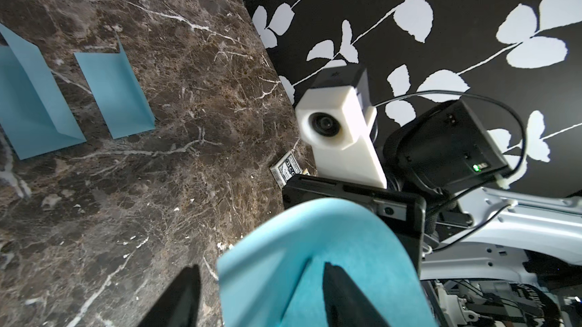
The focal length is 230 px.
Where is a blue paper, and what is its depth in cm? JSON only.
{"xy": [120, 97], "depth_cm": 32.2}
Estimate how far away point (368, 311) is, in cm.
7.0
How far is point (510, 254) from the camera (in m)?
0.317
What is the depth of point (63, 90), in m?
0.273
